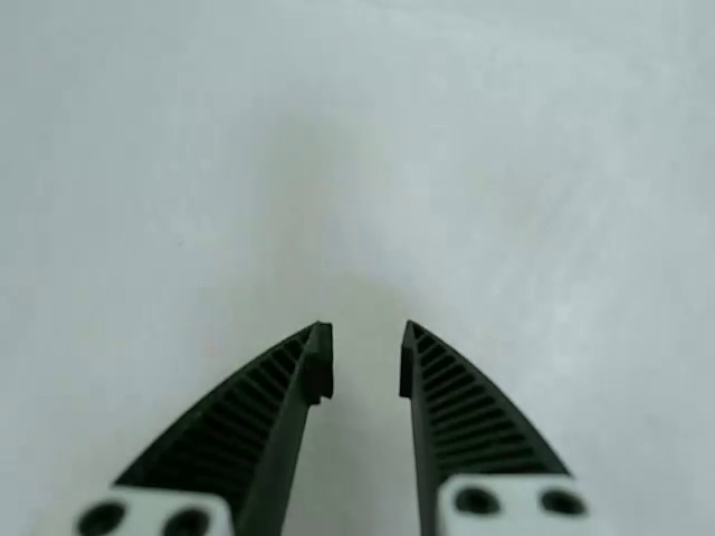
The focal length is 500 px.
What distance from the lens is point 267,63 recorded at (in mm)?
220

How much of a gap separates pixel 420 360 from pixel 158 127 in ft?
0.576

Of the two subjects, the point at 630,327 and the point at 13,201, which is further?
the point at 13,201

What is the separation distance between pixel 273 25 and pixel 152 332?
143 millimetres

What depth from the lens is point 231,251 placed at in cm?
19.4

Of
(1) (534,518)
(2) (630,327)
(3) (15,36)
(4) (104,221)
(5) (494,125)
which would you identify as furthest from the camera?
(3) (15,36)

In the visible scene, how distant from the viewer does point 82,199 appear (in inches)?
9.05

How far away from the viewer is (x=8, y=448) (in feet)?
0.657

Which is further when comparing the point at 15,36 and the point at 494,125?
the point at 15,36

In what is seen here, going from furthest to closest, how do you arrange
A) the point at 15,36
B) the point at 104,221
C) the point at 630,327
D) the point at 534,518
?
the point at 15,36 > the point at 104,221 > the point at 630,327 > the point at 534,518

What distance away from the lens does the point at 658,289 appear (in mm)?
143

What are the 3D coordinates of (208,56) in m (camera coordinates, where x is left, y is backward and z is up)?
(0.069, -0.233, 0.097)

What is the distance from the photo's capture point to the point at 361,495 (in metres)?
0.151

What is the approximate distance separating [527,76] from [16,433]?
0.781ft

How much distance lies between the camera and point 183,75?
234 mm

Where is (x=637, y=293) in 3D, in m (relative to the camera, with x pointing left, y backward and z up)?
(-0.079, -0.144, -0.007)

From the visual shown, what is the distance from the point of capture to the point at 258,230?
0.193 meters

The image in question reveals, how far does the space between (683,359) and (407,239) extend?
0.086m

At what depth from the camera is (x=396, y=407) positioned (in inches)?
6.14

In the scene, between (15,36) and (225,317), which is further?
(15,36)

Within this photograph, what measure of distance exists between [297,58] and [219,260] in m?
0.093

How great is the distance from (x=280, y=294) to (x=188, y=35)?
0.145 metres

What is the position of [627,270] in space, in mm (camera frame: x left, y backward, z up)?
(-78, -147, -1)
